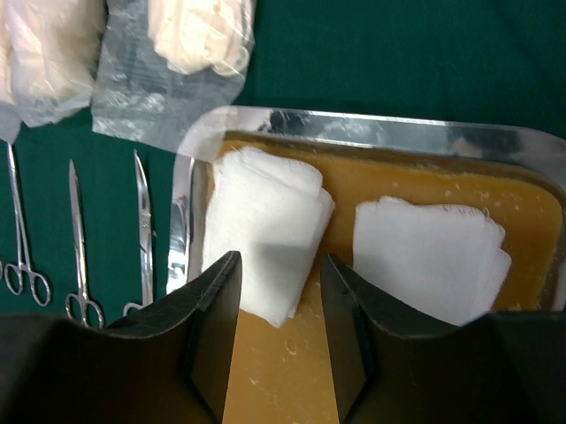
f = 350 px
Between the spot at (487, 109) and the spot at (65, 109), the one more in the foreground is the spot at (487, 109).
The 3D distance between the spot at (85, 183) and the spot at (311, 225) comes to 18.7 cm.
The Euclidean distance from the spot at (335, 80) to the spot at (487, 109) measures 6.0 cm.
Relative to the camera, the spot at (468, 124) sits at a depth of 11.7 cm.
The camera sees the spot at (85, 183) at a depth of 24.9 cm.
